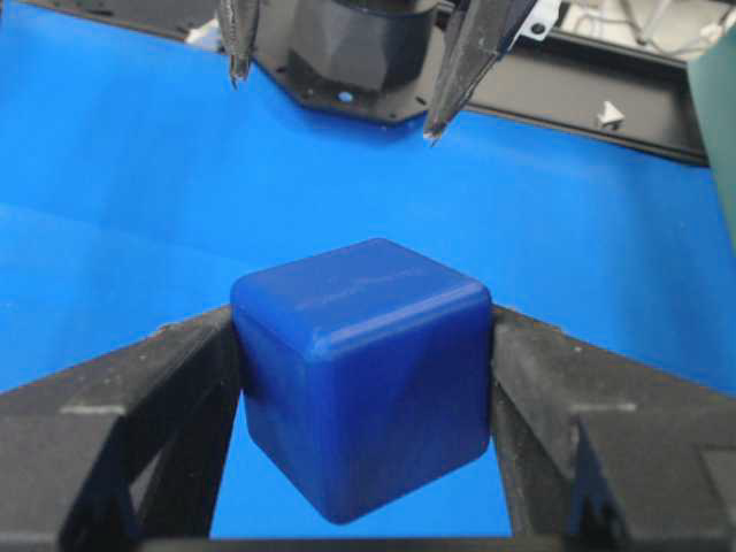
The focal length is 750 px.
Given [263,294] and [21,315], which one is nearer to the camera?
[263,294]

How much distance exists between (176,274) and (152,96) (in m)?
0.188

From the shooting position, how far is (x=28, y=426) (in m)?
0.084

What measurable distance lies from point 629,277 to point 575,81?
257mm

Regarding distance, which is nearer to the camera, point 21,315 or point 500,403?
point 500,403

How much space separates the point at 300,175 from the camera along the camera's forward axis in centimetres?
61.2

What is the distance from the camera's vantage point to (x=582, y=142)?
2.316 ft

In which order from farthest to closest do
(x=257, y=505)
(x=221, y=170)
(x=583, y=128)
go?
(x=583, y=128), (x=221, y=170), (x=257, y=505)

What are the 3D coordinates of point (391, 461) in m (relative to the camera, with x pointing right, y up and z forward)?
(0.005, -0.033, 0.138)

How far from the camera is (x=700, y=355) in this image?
58.1 centimetres

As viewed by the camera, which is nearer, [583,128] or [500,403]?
[500,403]

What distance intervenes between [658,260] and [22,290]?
49.6cm

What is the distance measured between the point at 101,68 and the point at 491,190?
348mm

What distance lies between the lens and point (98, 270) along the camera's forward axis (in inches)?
20.16

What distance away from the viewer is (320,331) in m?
0.125

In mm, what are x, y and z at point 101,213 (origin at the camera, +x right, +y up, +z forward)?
(-190, 52, 543)

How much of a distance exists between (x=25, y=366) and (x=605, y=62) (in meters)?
0.648

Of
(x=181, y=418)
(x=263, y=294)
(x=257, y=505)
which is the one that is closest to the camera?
(x=181, y=418)

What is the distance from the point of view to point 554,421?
0.101 m

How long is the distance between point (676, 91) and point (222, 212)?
0.527 metres

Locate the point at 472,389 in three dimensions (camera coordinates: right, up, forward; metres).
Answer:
(0.021, -0.020, 0.144)

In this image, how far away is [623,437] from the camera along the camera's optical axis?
82mm

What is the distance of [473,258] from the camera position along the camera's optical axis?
1.949 ft
